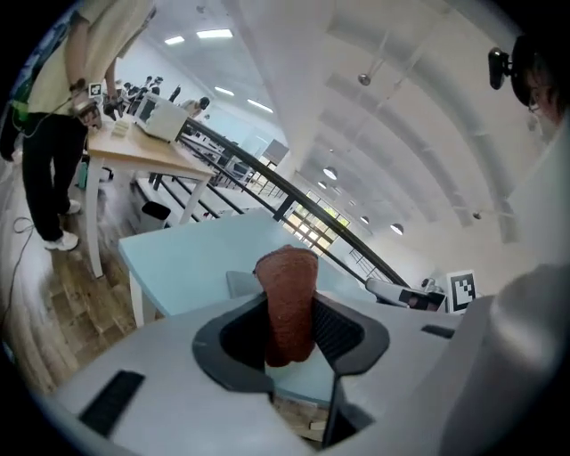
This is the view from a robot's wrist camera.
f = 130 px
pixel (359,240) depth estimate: 95 centimeters.
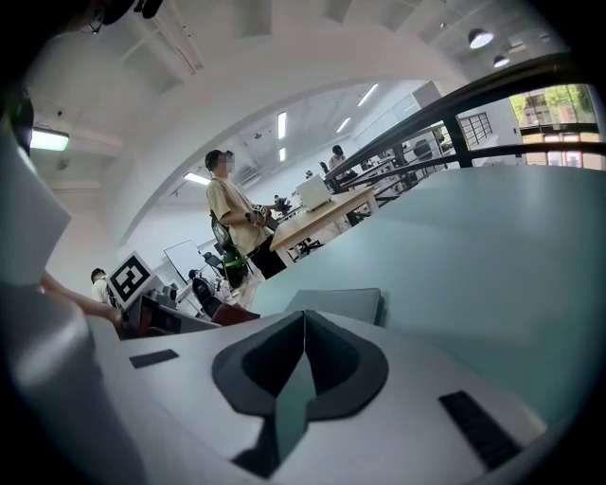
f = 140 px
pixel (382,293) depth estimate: 17 centimeters.
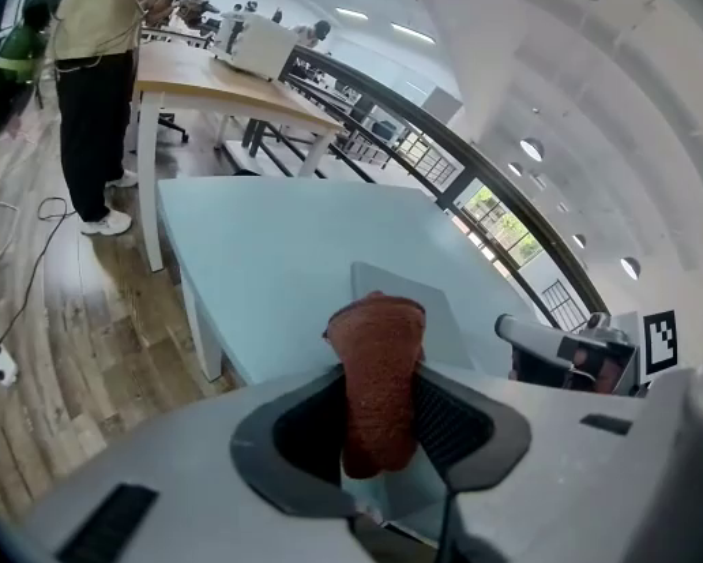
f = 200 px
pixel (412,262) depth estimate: 32 centimeters.
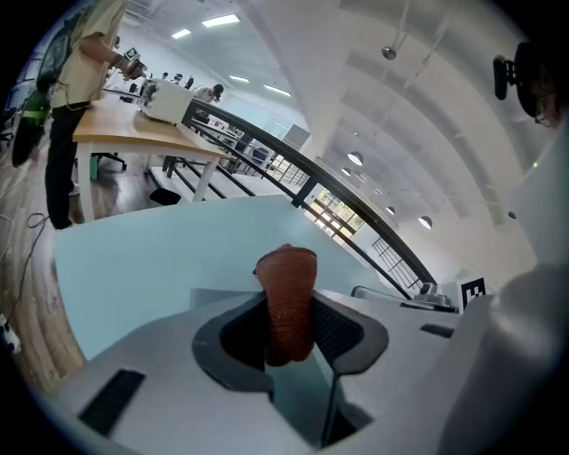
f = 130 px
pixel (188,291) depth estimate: 14 centimeters.
